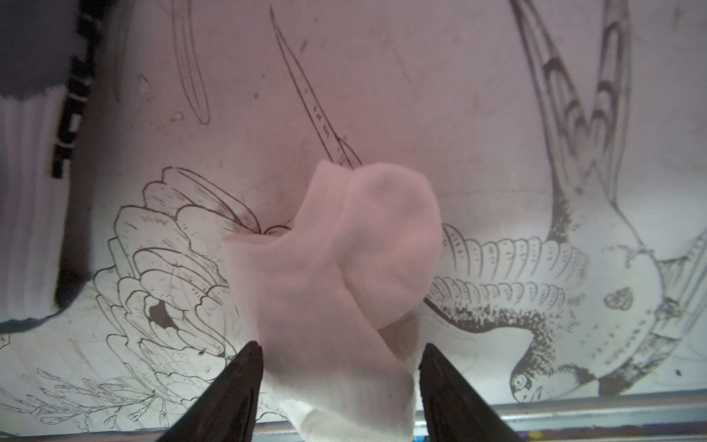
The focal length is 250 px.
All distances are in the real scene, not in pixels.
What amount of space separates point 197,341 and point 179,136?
0.091 metres

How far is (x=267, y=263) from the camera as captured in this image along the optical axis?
85 millimetres

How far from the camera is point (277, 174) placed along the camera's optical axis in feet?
0.285

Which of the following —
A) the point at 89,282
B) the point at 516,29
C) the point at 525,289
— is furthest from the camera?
the point at 89,282

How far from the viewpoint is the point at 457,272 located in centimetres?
8.9

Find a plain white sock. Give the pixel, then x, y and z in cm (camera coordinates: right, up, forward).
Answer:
(344, 259), at (0.1, -1.3, 7.9)

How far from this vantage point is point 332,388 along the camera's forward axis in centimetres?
9.1

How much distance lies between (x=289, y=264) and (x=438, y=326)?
0.063 metres

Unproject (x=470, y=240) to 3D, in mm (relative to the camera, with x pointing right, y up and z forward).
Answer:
(44, -8, 85)

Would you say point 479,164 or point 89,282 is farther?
point 89,282

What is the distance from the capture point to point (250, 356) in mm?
85

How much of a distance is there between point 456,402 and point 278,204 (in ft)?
0.256

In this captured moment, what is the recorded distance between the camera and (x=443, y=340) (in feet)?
0.327

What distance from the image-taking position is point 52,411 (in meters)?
0.164

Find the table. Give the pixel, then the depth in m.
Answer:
[478, 114], 0.072 m

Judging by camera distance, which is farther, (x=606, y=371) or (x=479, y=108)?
(x=606, y=371)

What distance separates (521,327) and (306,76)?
0.370ft

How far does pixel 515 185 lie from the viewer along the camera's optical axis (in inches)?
3.03

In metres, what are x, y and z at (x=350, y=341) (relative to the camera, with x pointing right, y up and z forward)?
(0.003, -0.040, 0.085)
